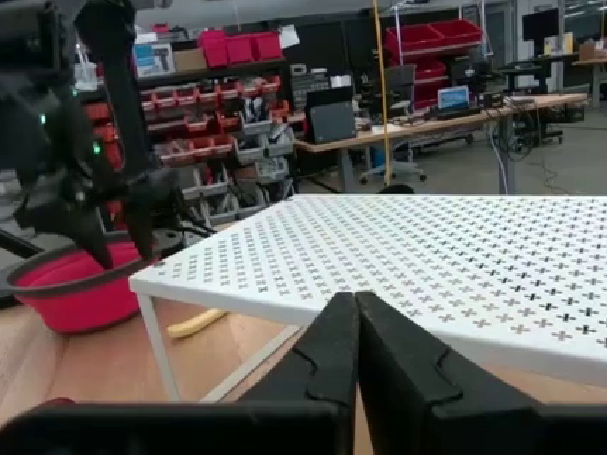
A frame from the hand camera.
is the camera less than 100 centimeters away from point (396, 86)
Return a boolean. false
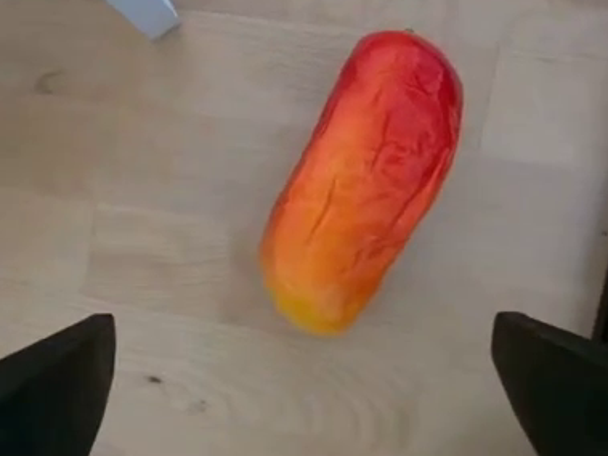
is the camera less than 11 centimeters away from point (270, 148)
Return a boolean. false
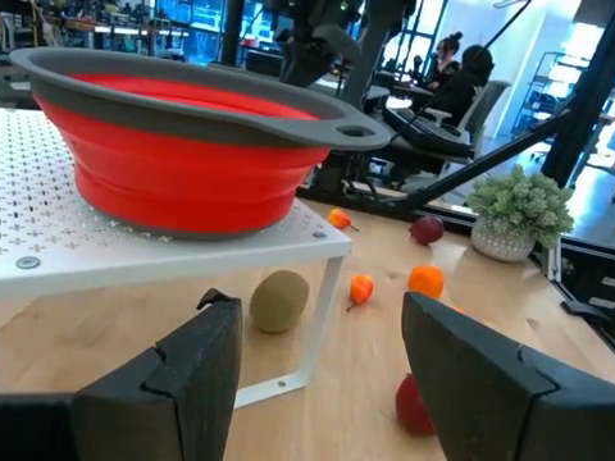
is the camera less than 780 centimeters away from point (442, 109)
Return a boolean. true
